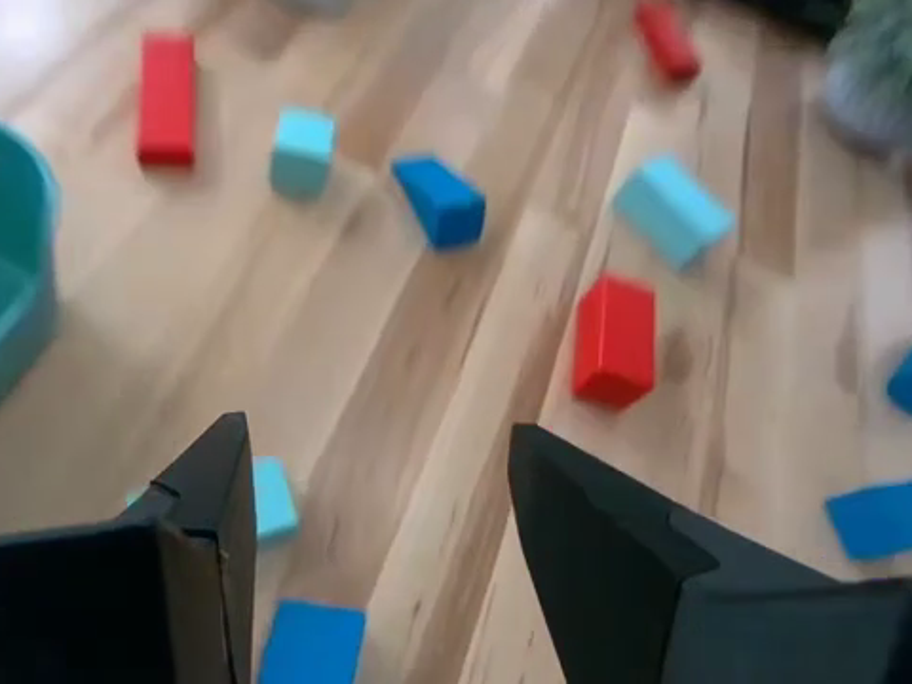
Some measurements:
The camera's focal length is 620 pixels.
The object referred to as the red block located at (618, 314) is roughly 67 mm long.
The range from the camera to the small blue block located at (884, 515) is 294 mm.
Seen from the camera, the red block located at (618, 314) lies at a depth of 308 mm.
